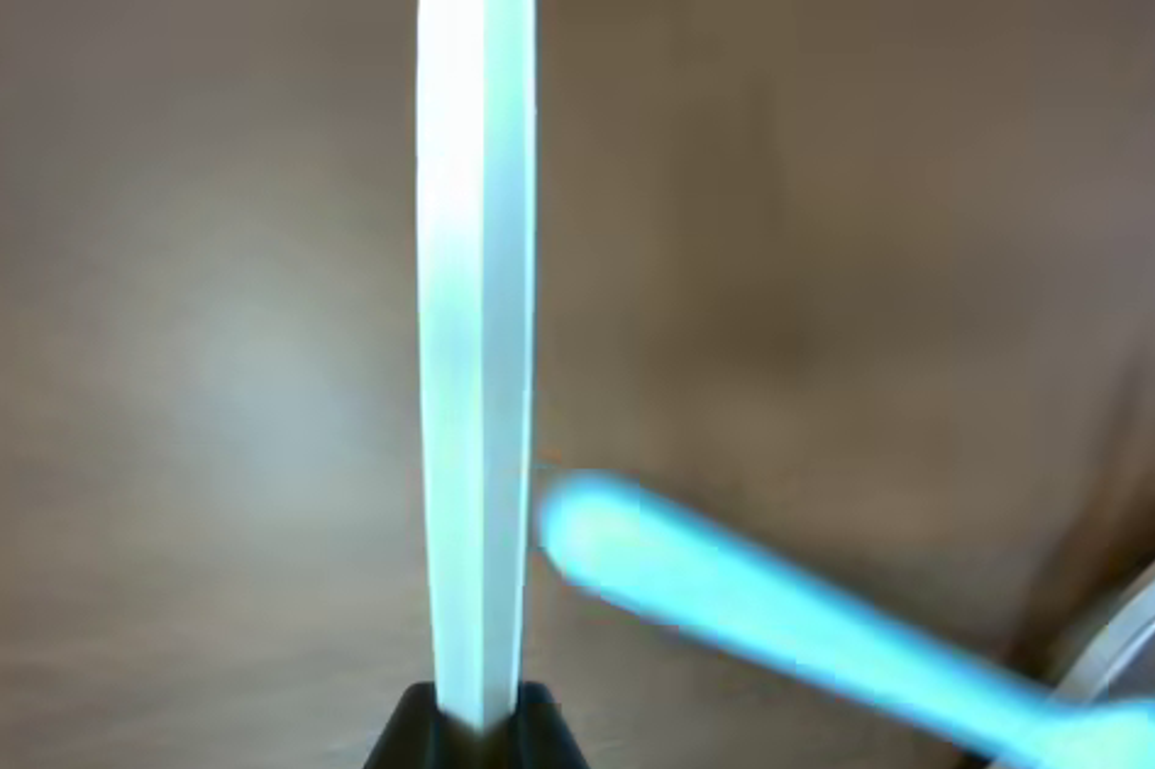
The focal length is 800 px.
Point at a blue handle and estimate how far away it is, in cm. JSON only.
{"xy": [638, 550], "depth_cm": 17.2}
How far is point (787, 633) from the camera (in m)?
0.168
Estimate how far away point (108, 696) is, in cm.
19.3
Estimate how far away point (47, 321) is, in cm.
19.0
